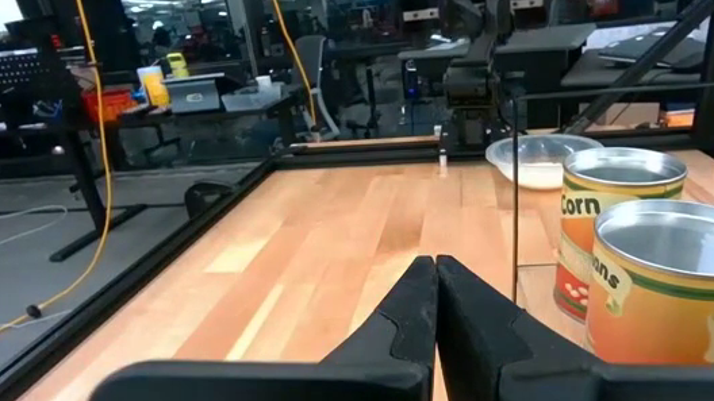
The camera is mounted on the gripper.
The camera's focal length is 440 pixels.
Operator: Tell me whether the spot at pixel [525, 34] is closer to the camera than the spot at pixel [565, 323]. Answer yes or no.
Robot: no
Operator: How far is the spot at pixel [565, 323] from the spot at pixel [525, 34] in cm?
Robot: 114.2
Operator: Tell which is farther away: the spot at pixel [162, 76] or the spot at pixel [475, 266].
Robot: spot at pixel [162, 76]
Operator: how far the spot at pixel [701, 145] from the spot at pixel [499, 15]
In cm, please.
Robot: 42.5
